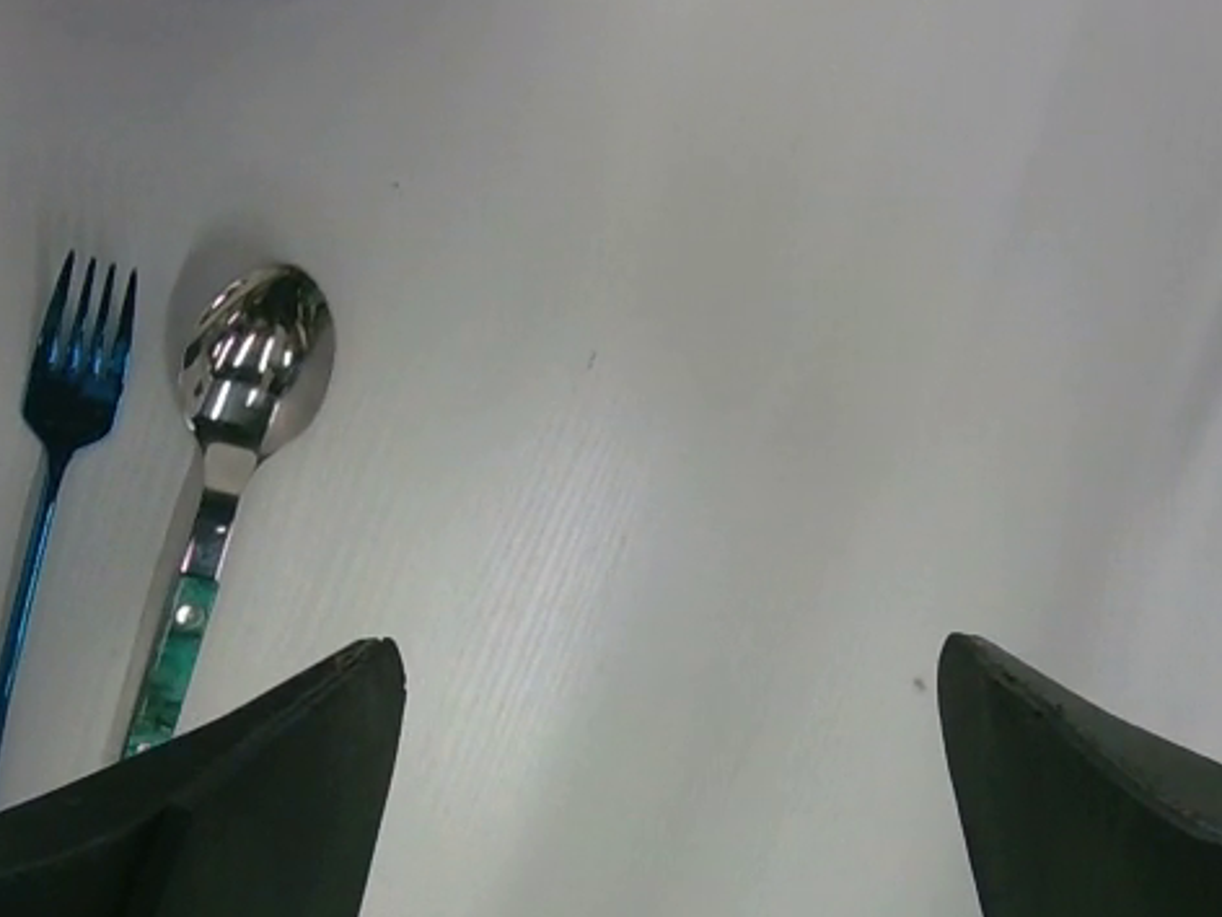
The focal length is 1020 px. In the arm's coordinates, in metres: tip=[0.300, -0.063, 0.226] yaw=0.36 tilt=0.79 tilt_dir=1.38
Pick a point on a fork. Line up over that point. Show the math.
Fork: at (53, 477)
Spot straight below the gripper: (379, 470)
Gap right in the image ≈ -0.092 m
Gap up in the image ≈ 0.005 m
Image right, in the arm's axes = (cos(yaw), sin(yaw)) = (cos(0.36), sin(0.36)) = (0.936, 0.352)
Image up, in the arm's axes = (-sin(yaw), cos(yaw)) = (-0.352, 0.936)
Move = gap right * image right + gap up * image up = -0.092 * (0.936, 0.352) + 0.005 * (-0.352, 0.936) = (-0.088, -0.028) m
New position = tip + move = (0.300, -0.063) + (-0.088, -0.028) = (0.212, -0.091) m
Length of the move = sqrt((-0.088)^2 + (-0.028)^2) = 0.092 m
Lined up before moving (within 0.02 m)? 0.092 >= 0.02, so no
